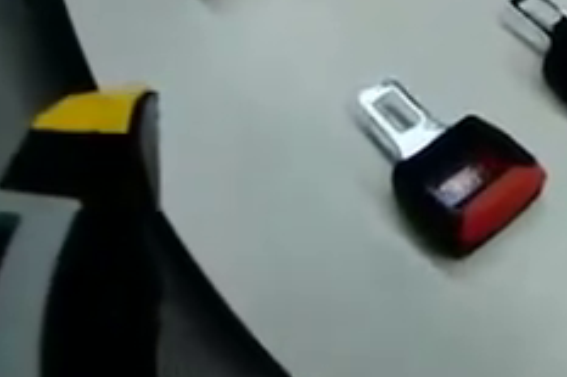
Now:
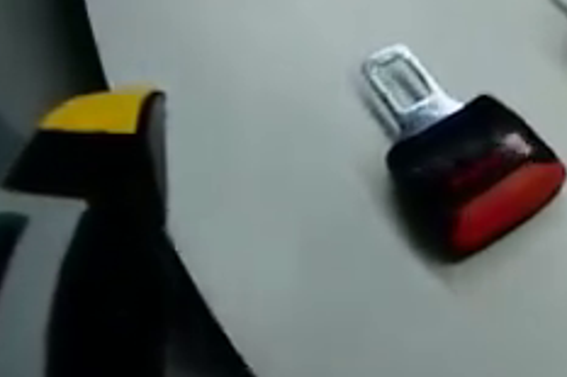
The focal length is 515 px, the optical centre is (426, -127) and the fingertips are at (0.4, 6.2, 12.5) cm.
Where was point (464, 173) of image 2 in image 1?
[462, 179]
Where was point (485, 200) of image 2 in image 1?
[482, 201]
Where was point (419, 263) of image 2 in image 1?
[425, 261]
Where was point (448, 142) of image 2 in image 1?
[444, 156]
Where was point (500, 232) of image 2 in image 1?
[495, 229]
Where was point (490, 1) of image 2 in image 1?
[459, 39]
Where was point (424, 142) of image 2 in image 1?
[423, 158]
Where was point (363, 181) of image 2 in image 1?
[368, 195]
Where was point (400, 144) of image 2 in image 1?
[401, 162]
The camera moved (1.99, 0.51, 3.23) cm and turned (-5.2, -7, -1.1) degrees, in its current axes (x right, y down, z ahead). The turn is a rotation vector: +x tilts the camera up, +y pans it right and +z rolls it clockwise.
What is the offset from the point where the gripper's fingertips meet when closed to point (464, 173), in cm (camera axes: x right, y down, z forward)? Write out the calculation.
In image 1: (462, 179)
Lens distortion: large, but it has little effect on this depth
Corrected for the turn = (462, 179) rotated by (5.2, 7, 1.1) degrees = (518, 124)
Shift in x = 518 - 464 = 54 px
Pixels from centre = 518 - 426 = 92 px
Depth = (focal length * move right - pixels from centre * move ahead) / shift = (515 * 1.99 - 92 * 3.23) / 54 = (1024.85 - 297.16) / 54 = 727.69 / 54 = 13.5 cm
Right of the camera ~ 1.1 cm
Down from the camera ~ 9.0 cm
Offset = (right, down, depth) - fingertips = (1.1, 9.0, 13.5) - (0.4, 6.2, 12.5) = (0.7, 2.8, 1.0) cm
Between the fingers? no
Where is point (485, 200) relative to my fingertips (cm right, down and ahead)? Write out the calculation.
In image 1: (482, 201)
Lens distortion: too large to triangulate
Depth ~ 13.7 cm
Right of the camera ~ 1.9 cm
Down from the camera ~ 10.3 cm
Offset = (right, down, depth) - fingertips = (1.9, 10.3, 13.7) - (0.4, 6.2, 12.5) = (1.5, 4.1, 1.2) cm
Between the fingers? no
